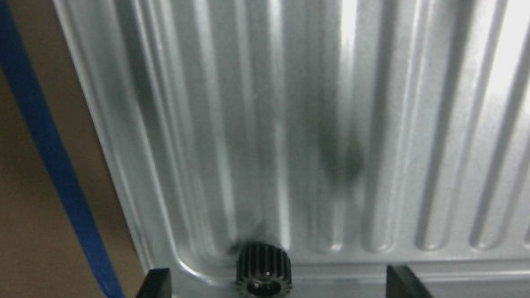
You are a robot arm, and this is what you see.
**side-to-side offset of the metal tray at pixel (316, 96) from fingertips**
Right by 1.0 cm.

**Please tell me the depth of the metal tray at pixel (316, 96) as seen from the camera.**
Approximately 12.8 cm.

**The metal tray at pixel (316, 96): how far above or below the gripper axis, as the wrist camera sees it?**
Up by 7.2 cm.

